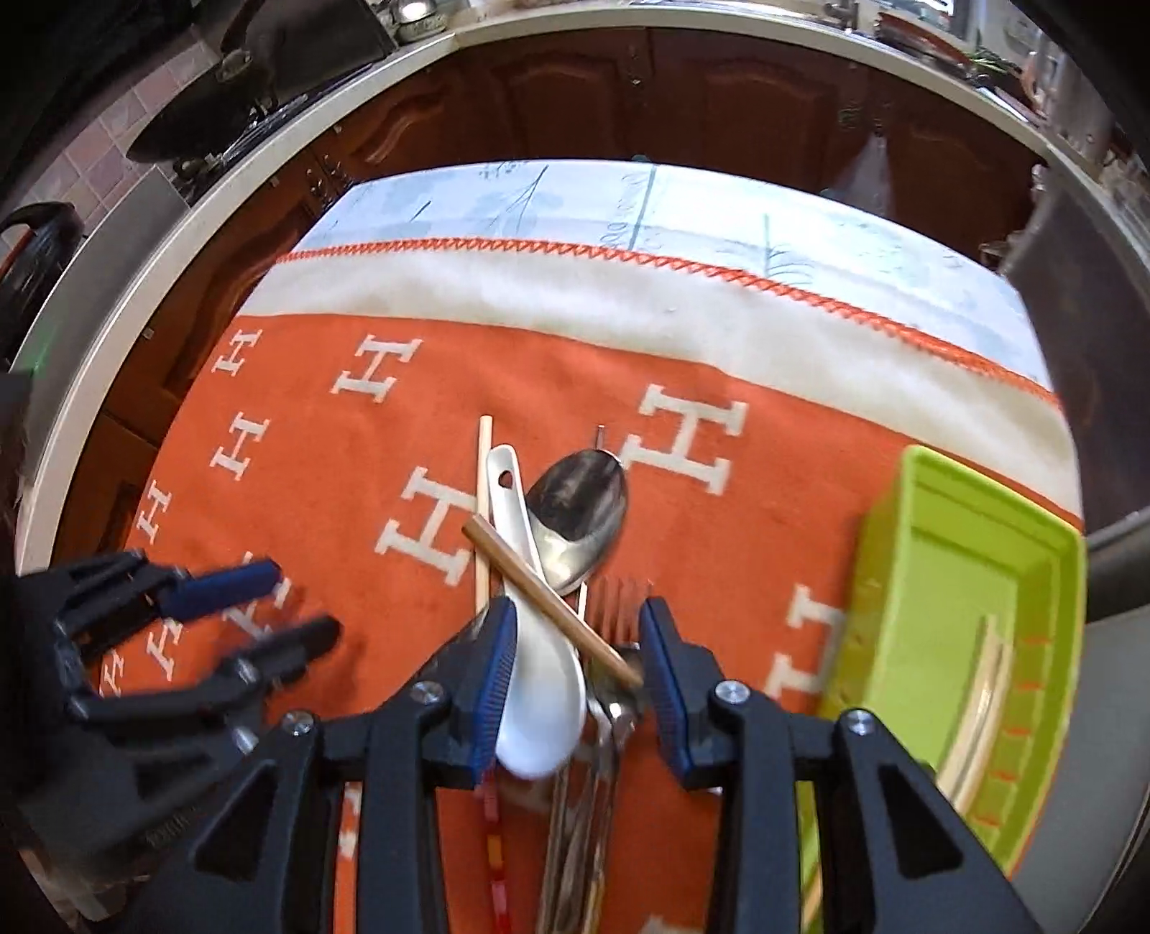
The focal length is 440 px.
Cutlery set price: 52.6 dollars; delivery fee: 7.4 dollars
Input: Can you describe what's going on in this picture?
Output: A dark robotic gripper is held over a pile of spoons, chopsticks and other utensils on a patterned cloth, with another gripper at the left. A plastic basket with a few chopsticks in it sits on the right. Behind the table is a kitchen with wooden cabinets and a long counter.
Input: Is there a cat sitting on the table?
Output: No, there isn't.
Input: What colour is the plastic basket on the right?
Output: The basket is lime green.
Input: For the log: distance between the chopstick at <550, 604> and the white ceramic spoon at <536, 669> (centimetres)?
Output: 2.4 centimetres
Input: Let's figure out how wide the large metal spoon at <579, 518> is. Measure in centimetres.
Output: 3.5 centimetres
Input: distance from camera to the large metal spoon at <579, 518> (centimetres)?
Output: 15.8 centimetres
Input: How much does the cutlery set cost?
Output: 52.6 dollars
